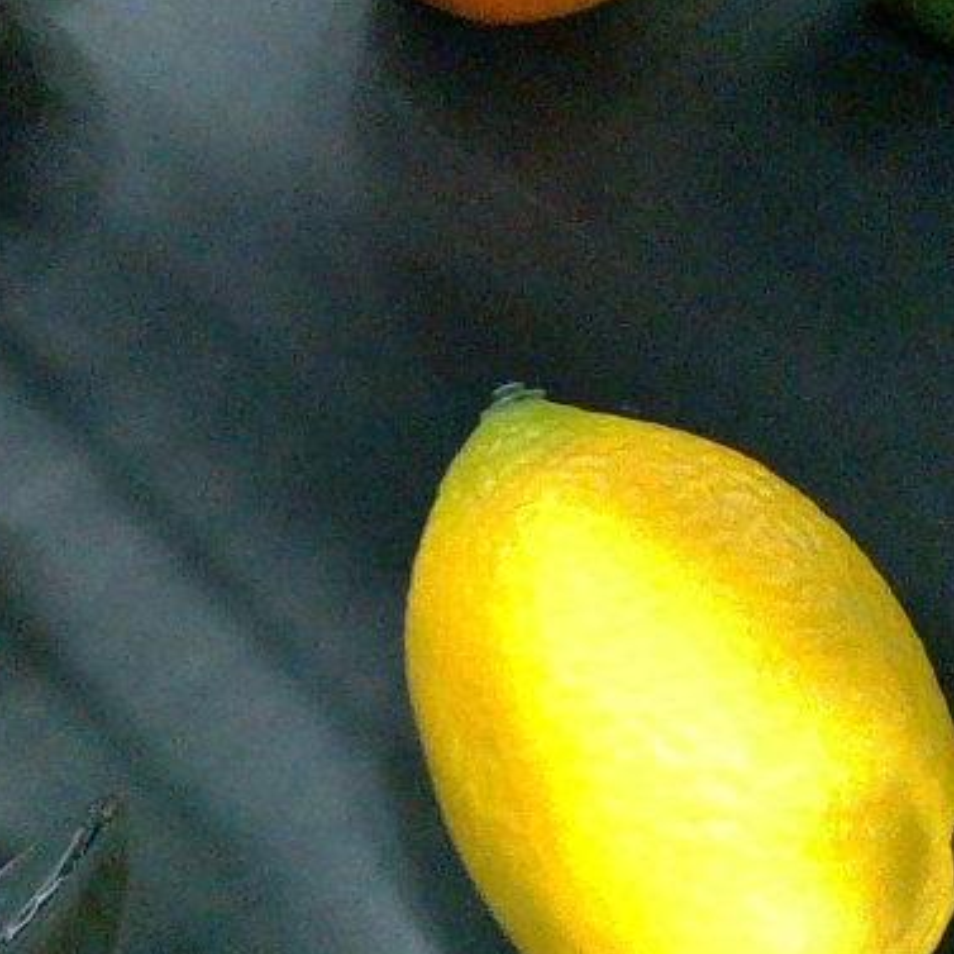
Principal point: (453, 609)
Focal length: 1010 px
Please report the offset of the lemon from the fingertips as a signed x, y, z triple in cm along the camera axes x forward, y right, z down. [0.4, 1.6, -0.9]
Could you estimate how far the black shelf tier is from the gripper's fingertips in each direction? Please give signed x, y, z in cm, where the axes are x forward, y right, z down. [8.4, -6.3, -4.3]
